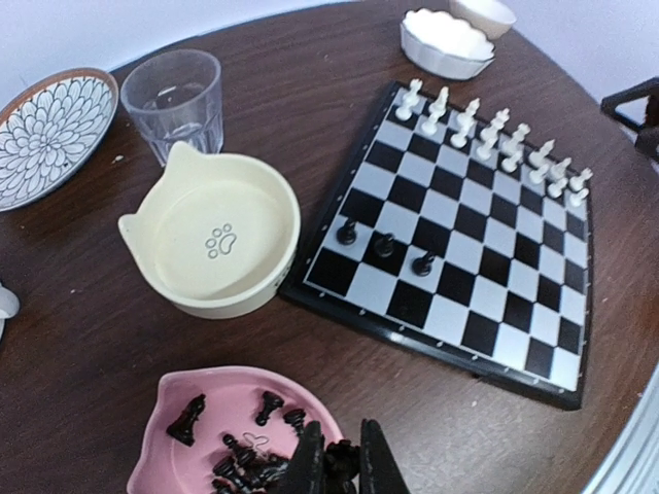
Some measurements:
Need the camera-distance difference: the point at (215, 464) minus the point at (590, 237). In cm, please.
-12.1 centimeters.
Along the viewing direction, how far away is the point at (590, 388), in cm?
26.1 centimeters.
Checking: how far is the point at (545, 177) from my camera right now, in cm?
33.7 centimeters.
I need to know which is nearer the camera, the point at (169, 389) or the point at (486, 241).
The point at (169, 389).
